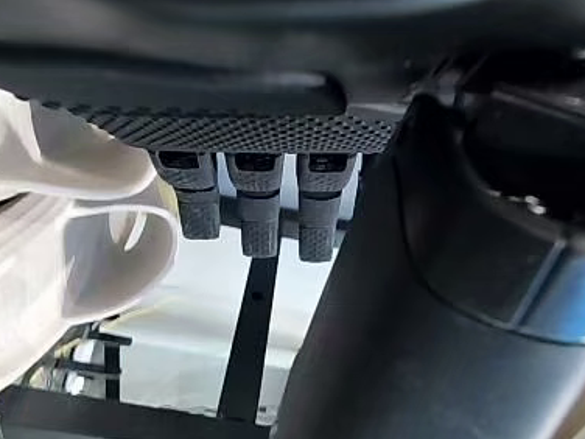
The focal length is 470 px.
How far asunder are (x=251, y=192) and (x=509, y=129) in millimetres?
110

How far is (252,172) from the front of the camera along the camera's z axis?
0.139 metres

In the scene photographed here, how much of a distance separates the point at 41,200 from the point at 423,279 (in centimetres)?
24.7

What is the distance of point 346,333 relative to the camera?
6.0 centimetres

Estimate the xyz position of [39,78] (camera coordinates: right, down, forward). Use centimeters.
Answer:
(-3.0, -1.7, 5.8)

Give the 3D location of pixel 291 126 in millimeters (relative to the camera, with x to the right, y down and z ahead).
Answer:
(0, -17, 87)

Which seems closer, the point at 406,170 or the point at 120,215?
the point at 406,170

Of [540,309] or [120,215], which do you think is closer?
[540,309]

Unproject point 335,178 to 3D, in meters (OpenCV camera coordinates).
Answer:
(0.012, -0.011, 0.130)

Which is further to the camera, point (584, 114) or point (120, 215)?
point (120, 215)

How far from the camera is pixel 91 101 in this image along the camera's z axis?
6.4 cm

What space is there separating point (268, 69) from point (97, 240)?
0.915 feet

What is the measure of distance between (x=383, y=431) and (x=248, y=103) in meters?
0.045

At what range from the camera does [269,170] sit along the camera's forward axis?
0.140 metres

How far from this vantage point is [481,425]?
55 mm

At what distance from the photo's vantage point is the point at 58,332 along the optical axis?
0.279 meters

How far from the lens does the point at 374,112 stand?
6.5 centimetres

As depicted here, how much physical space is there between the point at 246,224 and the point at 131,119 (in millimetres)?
85

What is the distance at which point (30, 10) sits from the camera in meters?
0.050

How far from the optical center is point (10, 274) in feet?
0.781
